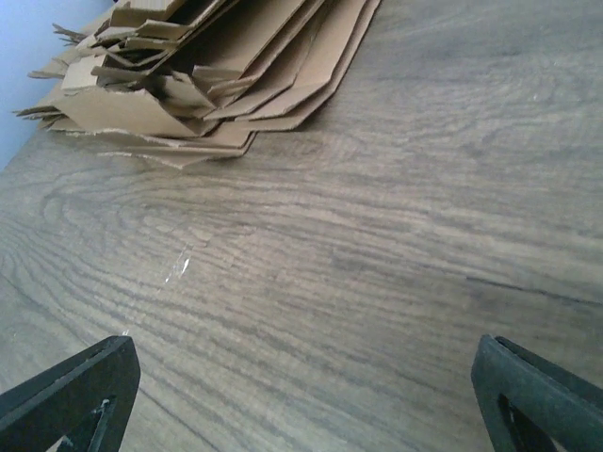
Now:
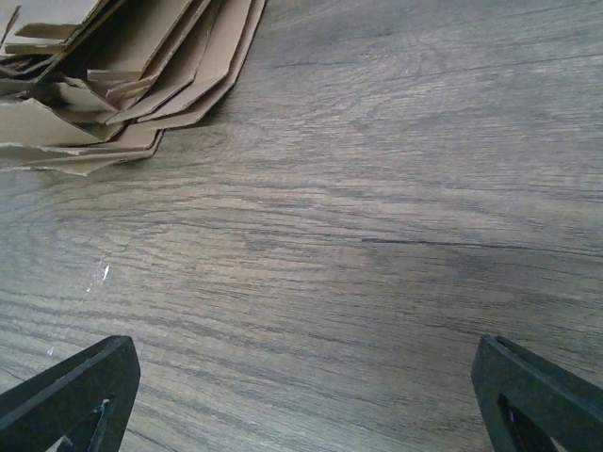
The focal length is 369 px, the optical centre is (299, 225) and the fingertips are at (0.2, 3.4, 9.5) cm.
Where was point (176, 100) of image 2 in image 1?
[274, 103]
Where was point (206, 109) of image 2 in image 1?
[305, 116]
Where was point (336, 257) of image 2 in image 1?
[435, 292]
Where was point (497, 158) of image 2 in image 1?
out of view
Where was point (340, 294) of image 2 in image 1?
[436, 334]
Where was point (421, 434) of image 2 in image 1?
out of view
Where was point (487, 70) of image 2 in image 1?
out of view
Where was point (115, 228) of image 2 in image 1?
[199, 222]
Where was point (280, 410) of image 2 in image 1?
[355, 449]
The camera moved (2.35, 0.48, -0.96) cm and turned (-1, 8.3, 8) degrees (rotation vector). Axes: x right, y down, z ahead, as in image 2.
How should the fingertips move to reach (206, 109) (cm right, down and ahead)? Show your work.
Same point in image 1: (305, 116)
Lens distortion: small
Without the rotation = (305, 116) rotated by (1, -8.3, -8) degrees = (235, 112)
Parallax in x = 235 - 206 = 29 px
Pixels from centre = 235 - 299 = -64 px
Depth = (focal length * move right - pixels from centre * move ahead) / parallax = (369 * 2.35 - (-64) * (-0.96)) / 29 = (867.15 - 61.44) / 29 = 805.71 / 29 = 27.8 cm
Right of the camera = (x - centre x) * depth / focal length = (206 - 299) * 27.8 / 369 = -7.0 cm
Down from the camera = (y - centre y) * depth / focal length = (109 - 225) * 27.8 / 369 = -8.7 cm
From the fingertips = (right, down, depth) - fingertips = (-7.0, -8.7, 27.8) - (0.2, 3.4, 9.5) = (-7.2, -12.1, 18.3) cm
Is that point where the fingertips would close? no
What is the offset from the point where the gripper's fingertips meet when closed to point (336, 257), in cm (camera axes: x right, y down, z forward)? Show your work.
Same point in image 1: (435, 292)
Lens distortion: small
Without the rotation = (435, 292) rotated by (1, -8.3, -8) degrees = (384, 268)
Parallax in x = 384 - 336 = 48 px
Pixels from centre = 384 - 299 = 85 px
Depth = (focal length * move right - pixels from centre * move ahead) / parallax = (369 * 2.35 - 85 * (-0.96)) / 48 = (867.15 - (-81.6)) / 48 = 948.75 / 48 = 19.8 cm
Right of the camera = (x - centre x) * depth / focal length = (336 - 299) * 19.8 / 369 = 2.0 cm
Down from the camera = (y - centre y) * depth / focal length = (257 - 225) * 19.8 / 369 = 1.7 cm
From the fingertips = (right, down, depth) - fingertips = (2.0, 1.7, 19.8) - (0.2, 3.4, 9.5) = (1.8, -1.7, 10.3) cm
Is that point where the fingertips would close? no
